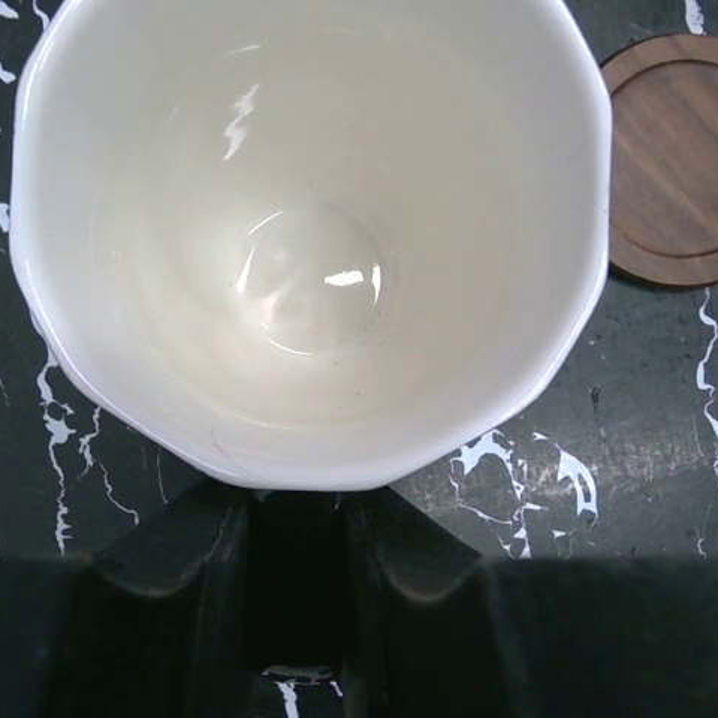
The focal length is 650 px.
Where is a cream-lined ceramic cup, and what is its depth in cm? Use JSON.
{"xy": [311, 190], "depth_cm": 12.9}
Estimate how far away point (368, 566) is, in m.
0.080
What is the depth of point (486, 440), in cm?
23.6
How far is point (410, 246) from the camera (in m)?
0.121
